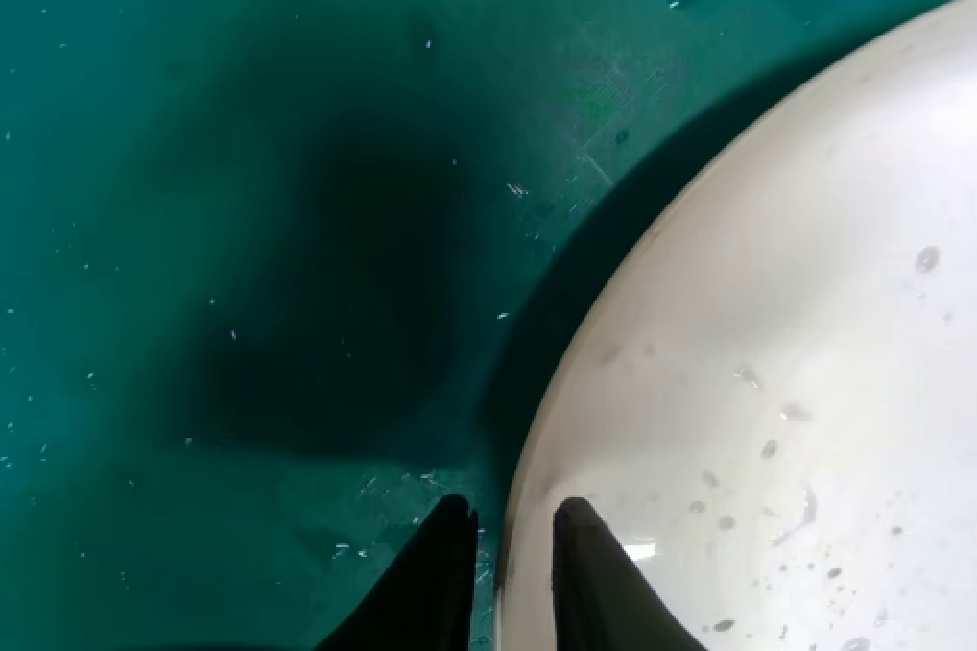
Query: Which way should I jog the tool to line it up with the white plate at x=881, y=260, left or right?
Result: Right
Query: In the camera's picture, would you move the gripper up or down to point at the white plate at x=881, y=260?
Result: Up
Query: How far does the arm still need to advance before the fingertips are even with the white plate at x=881, y=260? (in millimeters)
Result: About 28mm
